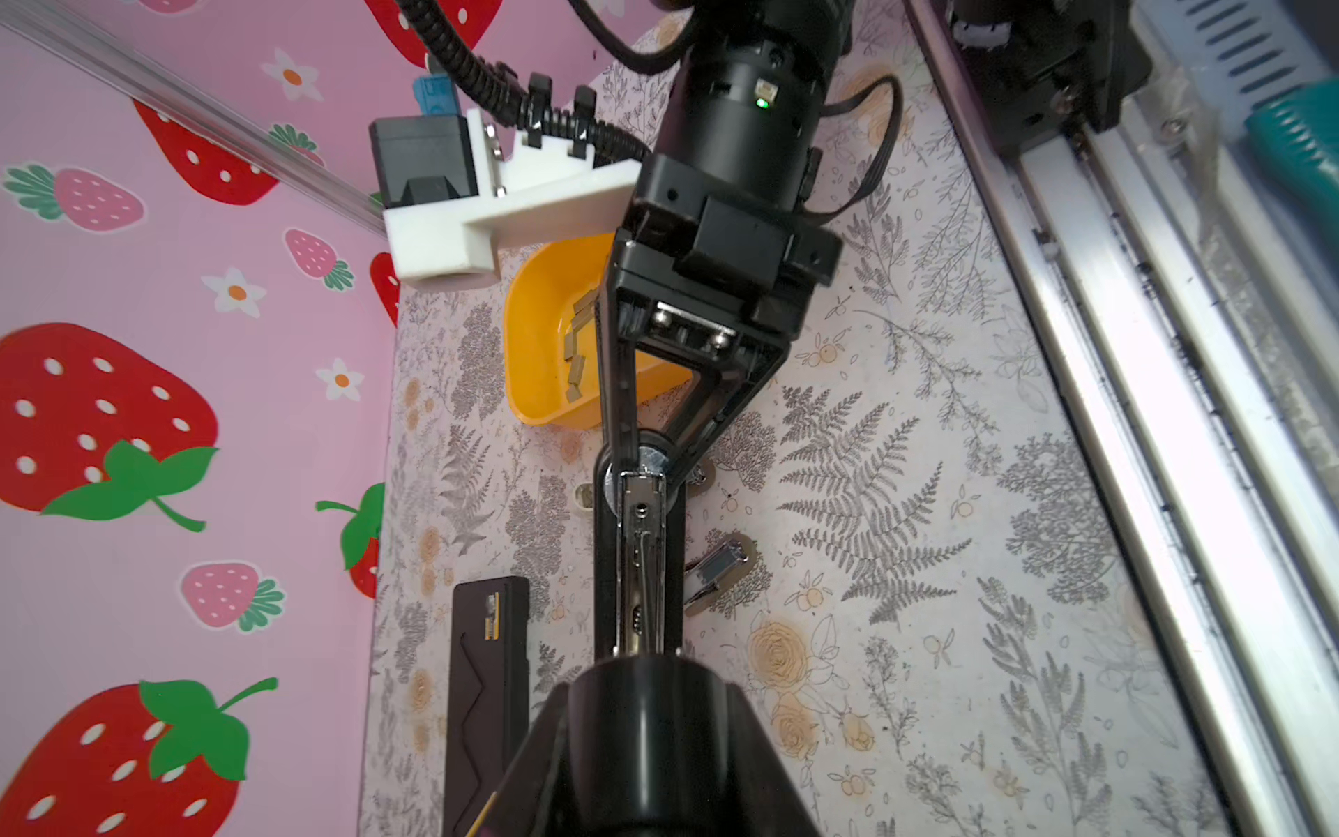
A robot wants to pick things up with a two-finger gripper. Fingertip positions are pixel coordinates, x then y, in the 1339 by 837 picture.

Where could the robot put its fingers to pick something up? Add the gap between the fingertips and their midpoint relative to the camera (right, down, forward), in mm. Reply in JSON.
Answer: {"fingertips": [[856, 169], [901, 181]], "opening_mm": 36, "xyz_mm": [162, -175, 332]}

